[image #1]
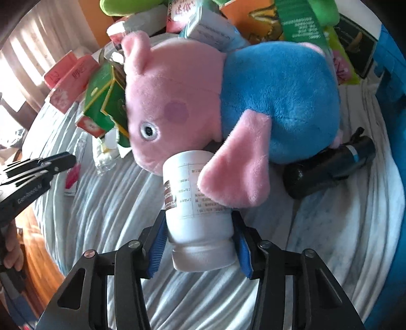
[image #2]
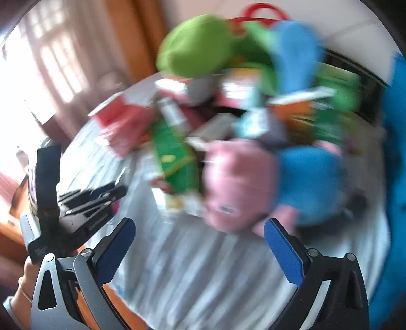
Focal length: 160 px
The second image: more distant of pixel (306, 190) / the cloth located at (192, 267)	the cloth located at (192, 267)
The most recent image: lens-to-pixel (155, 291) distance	0.161 m
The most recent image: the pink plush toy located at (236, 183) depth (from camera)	0.151 m
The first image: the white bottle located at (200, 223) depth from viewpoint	0.089 m
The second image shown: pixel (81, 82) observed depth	1.059 m
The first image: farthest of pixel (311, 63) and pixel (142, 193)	pixel (142, 193)
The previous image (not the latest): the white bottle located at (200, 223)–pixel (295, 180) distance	0.081 m
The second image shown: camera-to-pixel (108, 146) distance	0.276 m
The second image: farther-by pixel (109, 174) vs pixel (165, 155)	0.068 m
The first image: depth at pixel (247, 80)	0.079 m
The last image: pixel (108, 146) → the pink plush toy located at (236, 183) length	0.262 m
